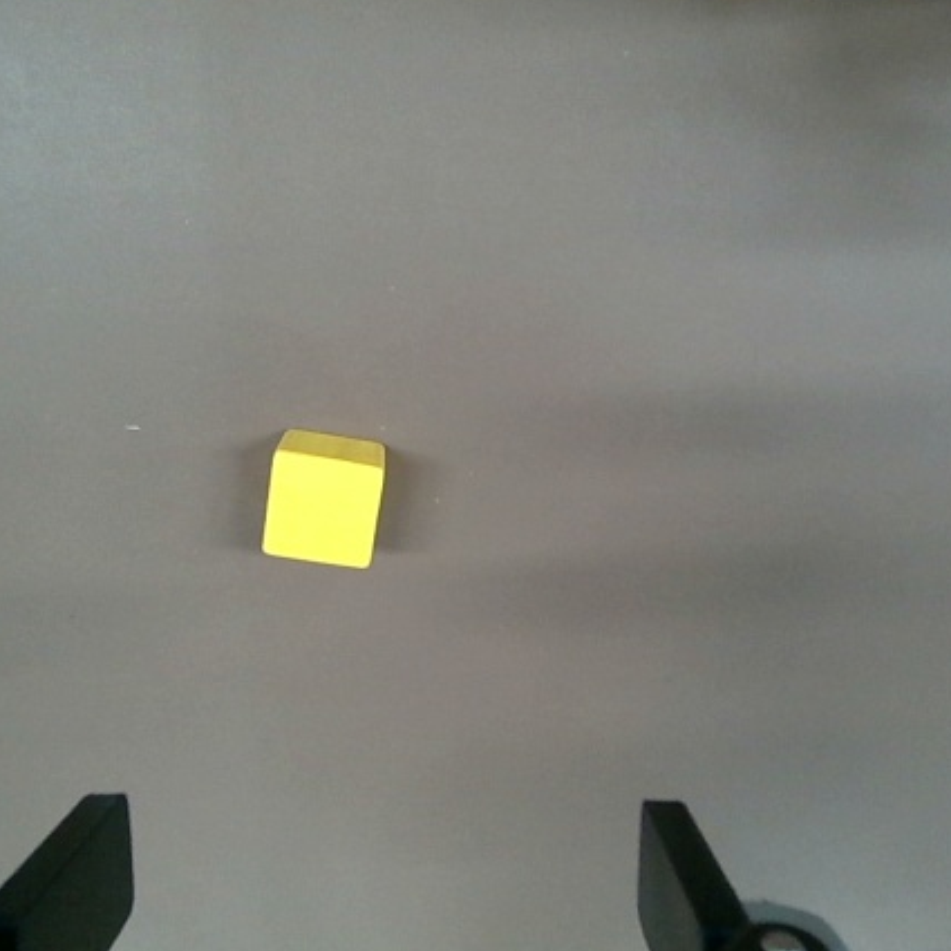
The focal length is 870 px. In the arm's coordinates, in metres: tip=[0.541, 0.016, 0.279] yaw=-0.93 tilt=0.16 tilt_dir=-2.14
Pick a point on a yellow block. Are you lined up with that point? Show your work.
Yellow block: pixel (327, 500)
Going straight down, the gripper lands at: (389, 477)
Error right in the picture ≈ -0.027 m
Error up in the picture ≈ 0.002 m
Picture right, in the arm's axes = (cos(yaw), sin(yaw)) = (cos(-0.93), sin(-0.93)) = (0.598, -0.802)
Picture up, in the arm's axes = (-sin(yaw), cos(yaw)) = (0.802, 0.598)
Move = error right × picture right + error up × picture up = -0.027 × (0.598, -0.802) + 0.002 × (0.802, 0.598) = (-0.015, 0.023) m
Goal = tip + move = (0.541, 0.016) + (-0.015, 0.023) = (0.526, 0.039) m
Length of the move = √((-0.015)² + 0.023²) = 0.027 m
Lined up (within 0.02 m)? 0.027 ≥ 0.02, so no
